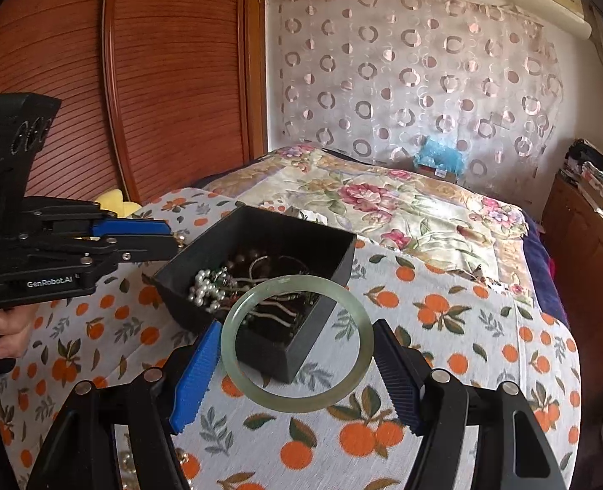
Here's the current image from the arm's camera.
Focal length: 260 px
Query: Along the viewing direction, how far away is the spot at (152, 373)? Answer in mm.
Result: 69
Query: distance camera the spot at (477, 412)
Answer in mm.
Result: 54
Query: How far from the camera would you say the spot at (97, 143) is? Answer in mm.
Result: 630
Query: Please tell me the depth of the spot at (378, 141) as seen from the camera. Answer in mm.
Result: 1867
